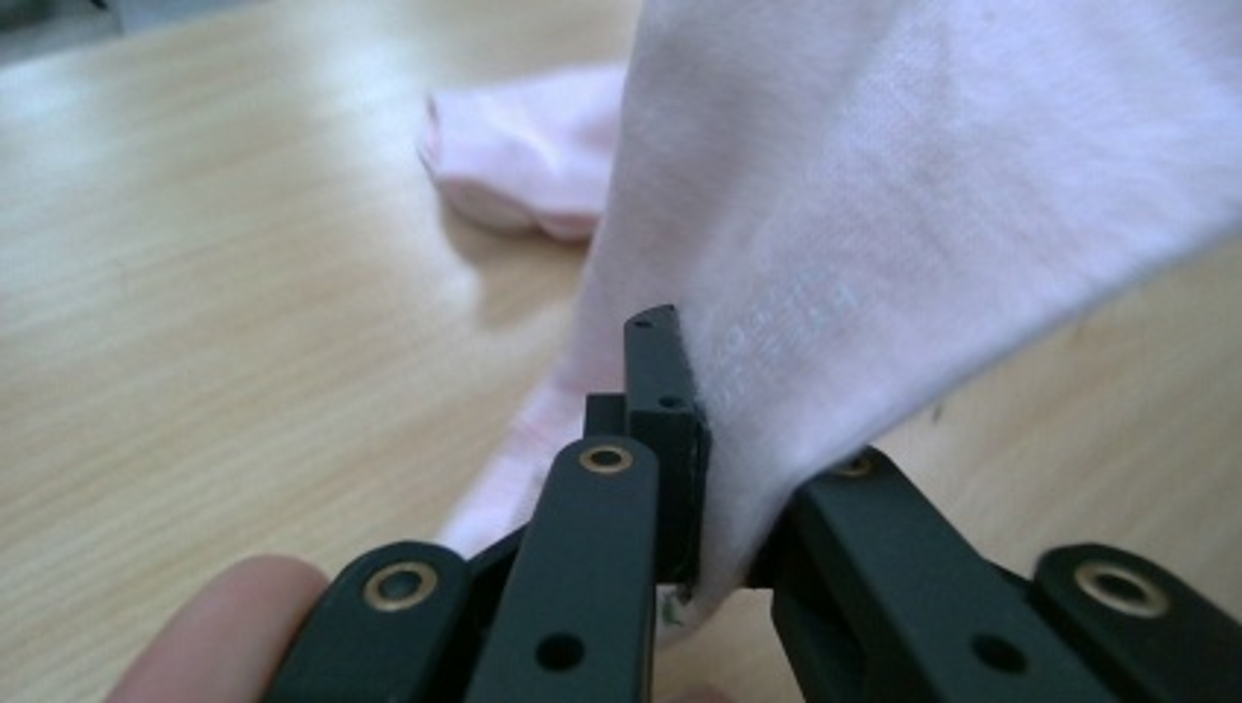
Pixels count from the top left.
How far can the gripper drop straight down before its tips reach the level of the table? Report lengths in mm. 47 millimeters
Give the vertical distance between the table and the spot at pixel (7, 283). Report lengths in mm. 0 millimeters
